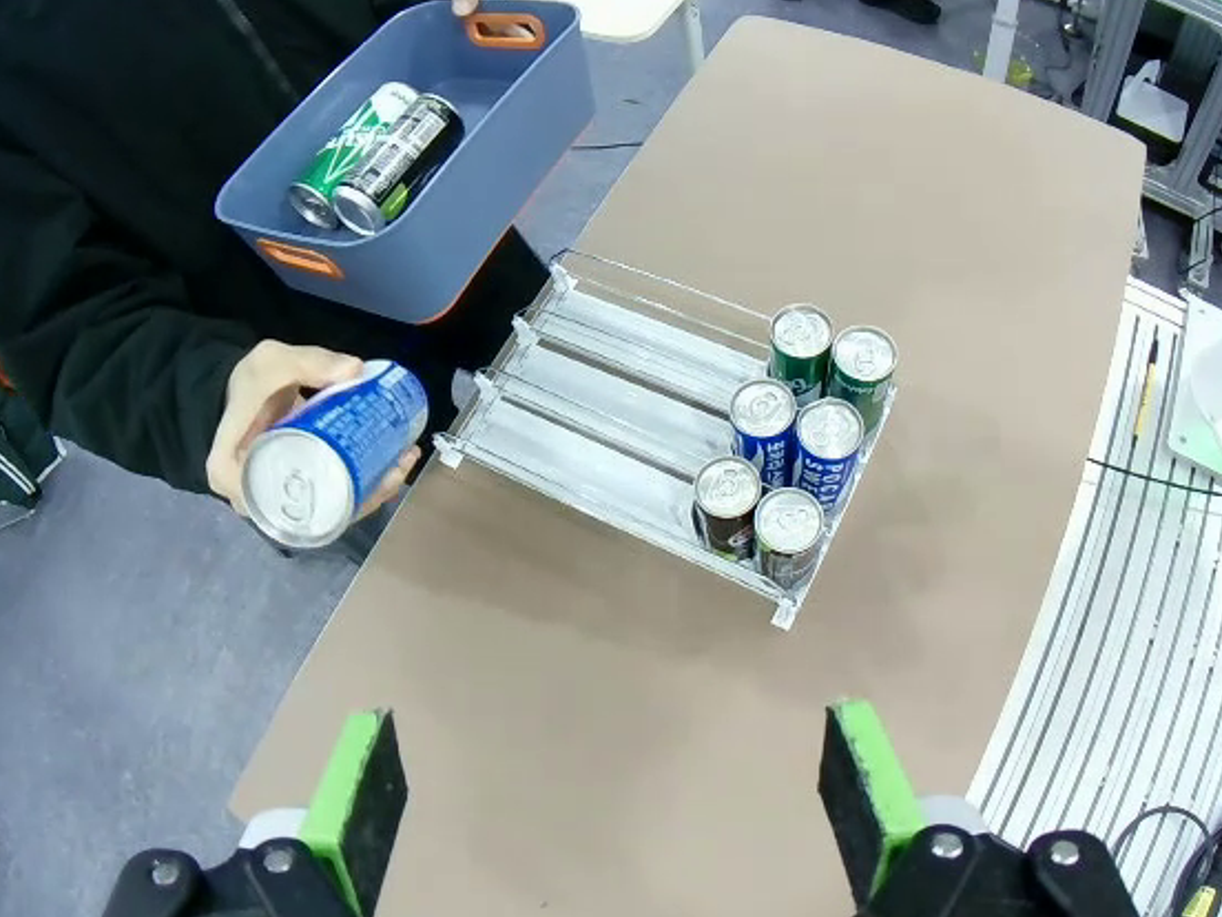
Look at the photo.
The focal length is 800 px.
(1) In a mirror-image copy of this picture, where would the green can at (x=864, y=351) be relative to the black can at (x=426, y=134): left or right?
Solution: left
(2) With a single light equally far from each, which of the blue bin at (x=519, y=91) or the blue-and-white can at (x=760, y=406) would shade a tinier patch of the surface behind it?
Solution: the blue-and-white can
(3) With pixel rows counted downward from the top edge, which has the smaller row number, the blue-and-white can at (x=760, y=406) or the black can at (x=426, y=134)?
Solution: the black can
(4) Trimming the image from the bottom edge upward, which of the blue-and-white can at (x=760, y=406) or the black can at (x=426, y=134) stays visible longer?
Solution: the black can
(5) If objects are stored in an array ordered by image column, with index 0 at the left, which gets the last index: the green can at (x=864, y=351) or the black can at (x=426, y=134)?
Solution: the green can
